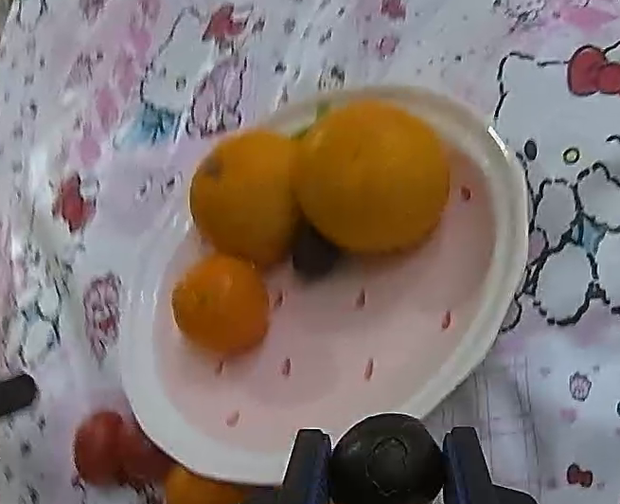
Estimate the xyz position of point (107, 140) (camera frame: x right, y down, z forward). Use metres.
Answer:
(-0.143, -0.079, 0.389)

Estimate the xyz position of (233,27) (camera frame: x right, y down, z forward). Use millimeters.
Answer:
(-56, -155, 383)

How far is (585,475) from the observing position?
6.42 inches

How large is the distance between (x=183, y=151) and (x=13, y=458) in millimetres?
212

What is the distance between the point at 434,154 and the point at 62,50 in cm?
41.4

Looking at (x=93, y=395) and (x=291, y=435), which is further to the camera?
(x=93, y=395)

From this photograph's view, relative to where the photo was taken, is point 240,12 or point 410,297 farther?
point 240,12

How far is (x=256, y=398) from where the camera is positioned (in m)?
0.248

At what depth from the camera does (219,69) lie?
37.0 centimetres

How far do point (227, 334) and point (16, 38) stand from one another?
412mm

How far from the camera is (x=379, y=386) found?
22.1cm

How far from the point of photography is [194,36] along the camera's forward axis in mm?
408

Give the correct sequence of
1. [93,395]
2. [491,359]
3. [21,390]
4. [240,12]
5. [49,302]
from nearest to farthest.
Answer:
[491,359] → [21,390] → [93,395] → [49,302] → [240,12]

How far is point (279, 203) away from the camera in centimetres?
25.6

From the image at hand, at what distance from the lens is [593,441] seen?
0.164 metres

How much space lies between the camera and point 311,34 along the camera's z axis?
0.334 m

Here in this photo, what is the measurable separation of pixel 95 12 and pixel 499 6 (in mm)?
385

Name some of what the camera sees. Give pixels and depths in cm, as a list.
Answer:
- dark round plum (387, 468): 10.8 cm
- pink plate (316, 371): 24.4 cm
